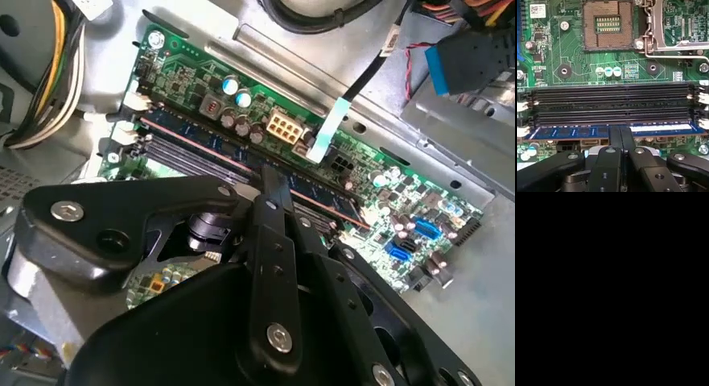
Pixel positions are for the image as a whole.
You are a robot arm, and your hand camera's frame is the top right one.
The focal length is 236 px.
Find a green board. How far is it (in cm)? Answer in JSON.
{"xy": [560, 52], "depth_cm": 19.8}
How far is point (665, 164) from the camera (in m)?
0.10
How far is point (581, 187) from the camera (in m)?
0.11
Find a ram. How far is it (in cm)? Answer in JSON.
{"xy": [598, 132], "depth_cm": 18.4}
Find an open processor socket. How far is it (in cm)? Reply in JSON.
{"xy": [608, 25], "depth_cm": 19.5}
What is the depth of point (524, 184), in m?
0.09
